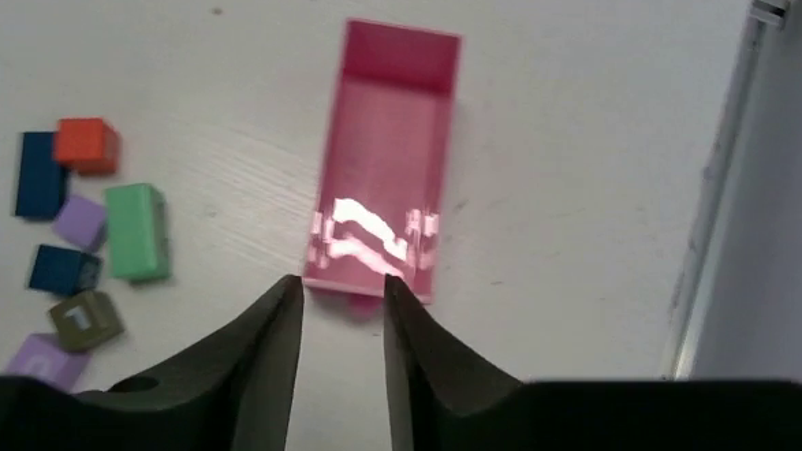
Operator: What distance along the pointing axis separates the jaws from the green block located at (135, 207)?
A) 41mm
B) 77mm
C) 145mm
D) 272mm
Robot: C
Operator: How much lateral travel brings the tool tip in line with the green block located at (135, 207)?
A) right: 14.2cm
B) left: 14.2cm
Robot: B
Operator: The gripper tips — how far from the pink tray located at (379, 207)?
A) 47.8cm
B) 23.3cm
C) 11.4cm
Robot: B
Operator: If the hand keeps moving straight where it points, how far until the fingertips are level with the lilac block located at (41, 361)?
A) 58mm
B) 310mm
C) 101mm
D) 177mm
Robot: A
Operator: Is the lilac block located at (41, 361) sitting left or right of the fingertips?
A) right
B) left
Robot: B
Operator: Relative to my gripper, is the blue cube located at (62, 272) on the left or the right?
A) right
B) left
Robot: B
